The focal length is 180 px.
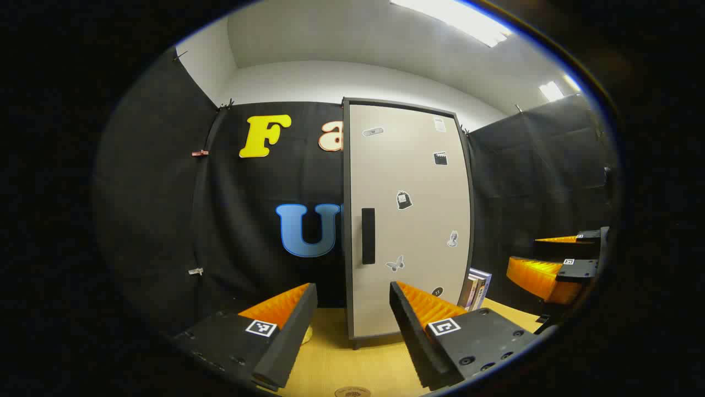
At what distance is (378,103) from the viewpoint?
0.476 metres

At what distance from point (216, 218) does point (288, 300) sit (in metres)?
0.914

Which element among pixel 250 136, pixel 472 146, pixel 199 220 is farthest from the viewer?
pixel 472 146

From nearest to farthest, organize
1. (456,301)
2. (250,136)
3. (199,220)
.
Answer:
(456,301)
(199,220)
(250,136)

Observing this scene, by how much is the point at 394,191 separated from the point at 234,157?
2.901ft

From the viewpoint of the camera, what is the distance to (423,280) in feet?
1.349

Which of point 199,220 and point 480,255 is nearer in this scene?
point 199,220

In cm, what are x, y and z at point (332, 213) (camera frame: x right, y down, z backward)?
(-9.3, 7.6, -89.3)

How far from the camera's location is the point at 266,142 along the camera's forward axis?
87.9 cm

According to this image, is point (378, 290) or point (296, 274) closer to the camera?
point (378, 290)

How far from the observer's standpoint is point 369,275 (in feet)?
1.342

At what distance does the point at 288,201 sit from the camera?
33.94 inches

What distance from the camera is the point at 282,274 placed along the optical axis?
0.801 meters

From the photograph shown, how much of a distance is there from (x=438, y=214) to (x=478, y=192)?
3.258 feet

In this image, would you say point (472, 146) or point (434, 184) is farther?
point (472, 146)

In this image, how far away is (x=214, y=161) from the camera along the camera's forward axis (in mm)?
755

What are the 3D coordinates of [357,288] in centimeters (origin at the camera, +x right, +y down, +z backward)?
(1.7, 26.1, -40.5)

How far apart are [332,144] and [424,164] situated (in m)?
0.664

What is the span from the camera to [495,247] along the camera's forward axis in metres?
0.990

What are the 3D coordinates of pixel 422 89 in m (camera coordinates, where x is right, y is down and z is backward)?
(0.657, -1.155, -1.216)

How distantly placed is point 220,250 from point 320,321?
66.2 cm

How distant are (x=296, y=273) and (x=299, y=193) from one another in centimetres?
47.8

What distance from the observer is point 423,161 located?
17.39 inches
